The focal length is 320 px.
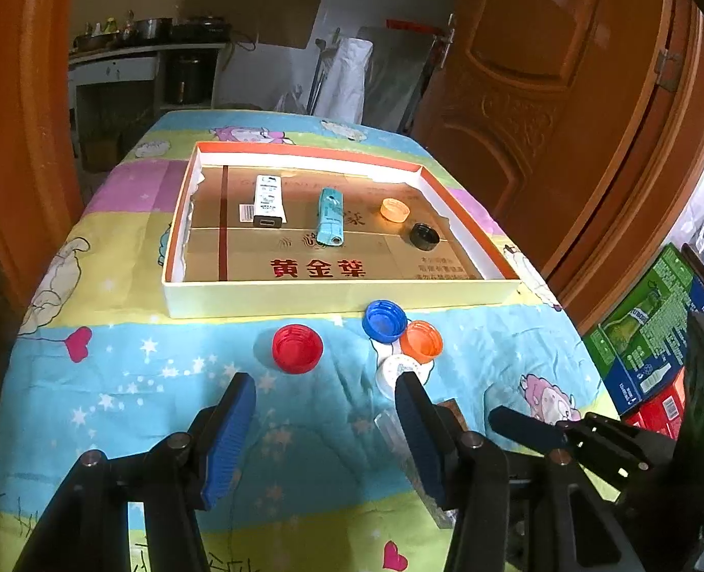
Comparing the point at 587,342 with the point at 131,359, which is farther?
the point at 587,342

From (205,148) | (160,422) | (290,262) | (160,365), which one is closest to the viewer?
(160,422)

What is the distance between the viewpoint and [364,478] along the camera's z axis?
0.146 meters

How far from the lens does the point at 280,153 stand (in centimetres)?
34.3

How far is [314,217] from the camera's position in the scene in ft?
0.947

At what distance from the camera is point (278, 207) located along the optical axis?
26.3 cm

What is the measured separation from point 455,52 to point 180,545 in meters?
1.269

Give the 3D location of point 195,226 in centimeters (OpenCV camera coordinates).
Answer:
(-13.0, -5.1, 23.6)

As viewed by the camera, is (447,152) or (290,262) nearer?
(290,262)

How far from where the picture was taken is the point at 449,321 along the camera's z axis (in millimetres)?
249

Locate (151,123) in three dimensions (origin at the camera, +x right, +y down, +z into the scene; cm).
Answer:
(-110.6, -94.1, 132.7)

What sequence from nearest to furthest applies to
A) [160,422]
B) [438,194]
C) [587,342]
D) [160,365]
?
[160,422], [160,365], [438,194], [587,342]

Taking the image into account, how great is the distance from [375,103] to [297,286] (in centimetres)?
174.7

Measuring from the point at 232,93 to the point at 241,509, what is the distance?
7.253 ft

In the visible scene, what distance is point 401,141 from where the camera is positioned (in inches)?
24.65

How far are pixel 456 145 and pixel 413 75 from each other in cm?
65.5

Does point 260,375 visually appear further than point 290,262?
No

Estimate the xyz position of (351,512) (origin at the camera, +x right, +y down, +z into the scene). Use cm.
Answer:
(0.2, 11.5, 13.0)

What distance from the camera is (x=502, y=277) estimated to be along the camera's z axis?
296mm

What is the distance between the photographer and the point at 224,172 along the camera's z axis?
0.319 m

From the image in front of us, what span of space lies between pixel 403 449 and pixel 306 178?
0.302 m

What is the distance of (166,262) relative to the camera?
0.542 feet

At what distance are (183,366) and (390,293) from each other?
145mm
